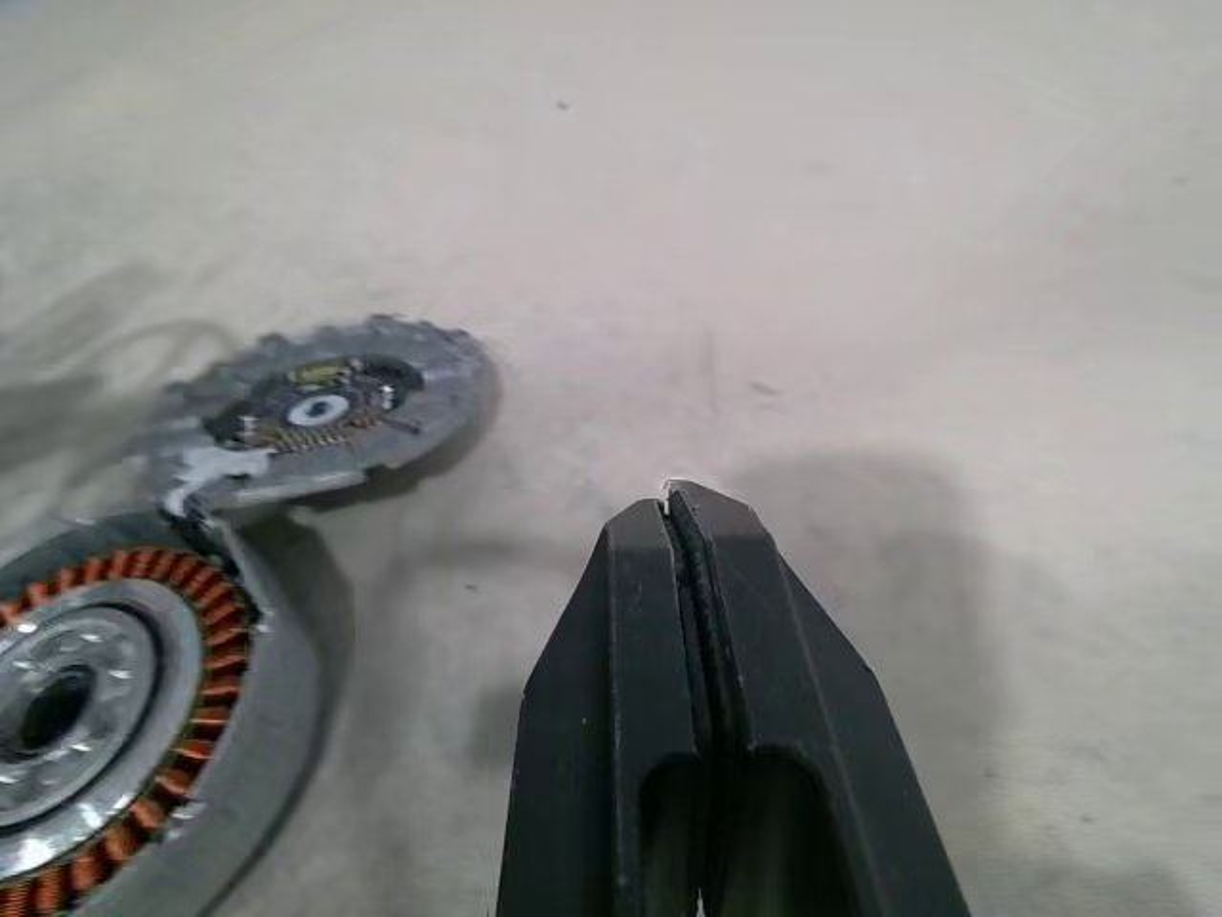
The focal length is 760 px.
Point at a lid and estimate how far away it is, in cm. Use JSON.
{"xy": [314, 411], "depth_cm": 19.7}
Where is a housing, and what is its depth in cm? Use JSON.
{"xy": [96, 707], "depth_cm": 13.9}
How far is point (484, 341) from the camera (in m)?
0.222
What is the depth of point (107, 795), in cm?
12.9
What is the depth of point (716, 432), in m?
0.182
